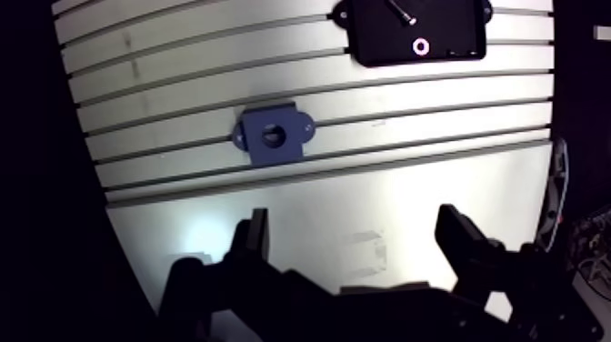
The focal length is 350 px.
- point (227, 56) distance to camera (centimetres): 45.3
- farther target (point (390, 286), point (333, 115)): point (390, 286)
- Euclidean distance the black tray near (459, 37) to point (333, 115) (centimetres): 22.5
